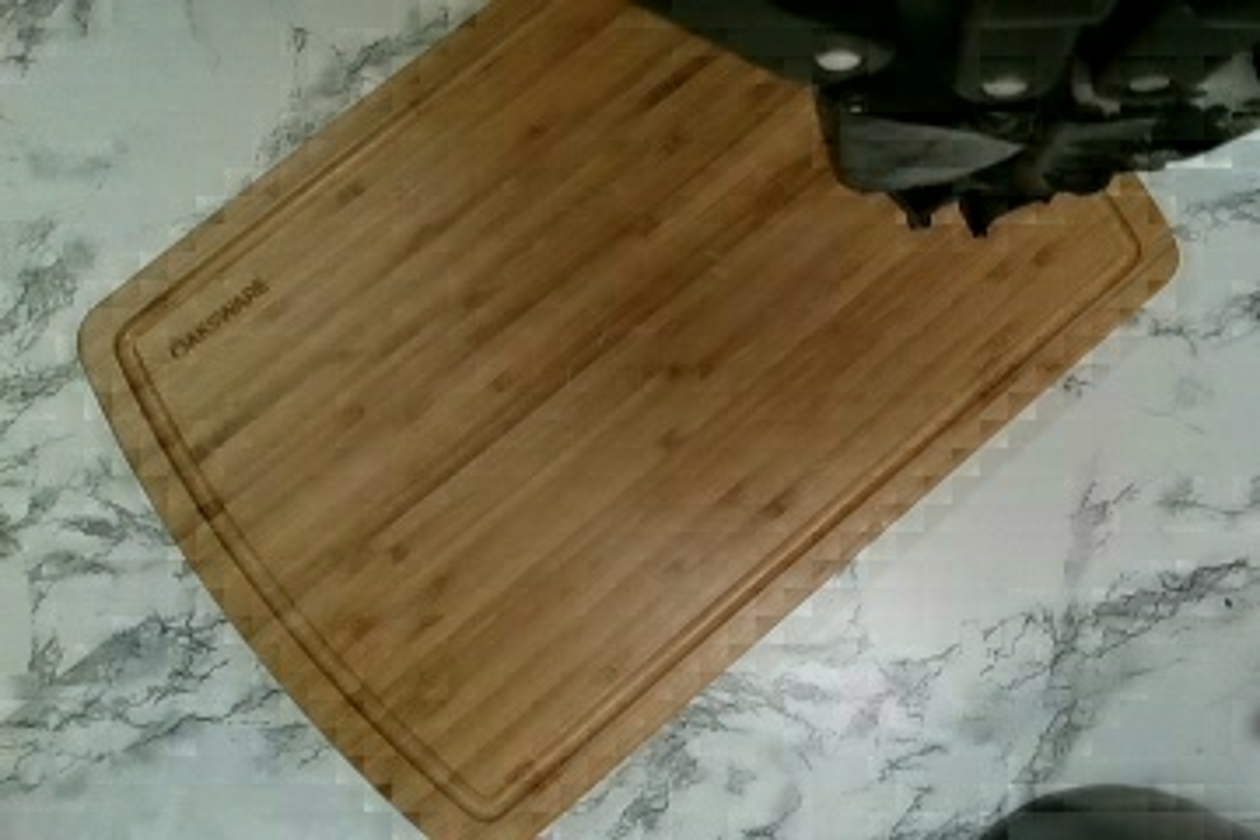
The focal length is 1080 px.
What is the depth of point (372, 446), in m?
0.457
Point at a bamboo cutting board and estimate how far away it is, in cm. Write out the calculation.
Pixel: (596, 404)
Opposite edges: (395, 77), (827, 569)
Size in pixels = sqrt((827 - 395)^2 + (569 - 77)^2) = 655 px
Actual size: about 29.1 cm
Depth = focal length * actual size / size in pixels = 1080 * 29.1 / 655 = 48.0 cm
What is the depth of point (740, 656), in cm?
44.7
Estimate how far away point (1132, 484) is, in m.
0.467
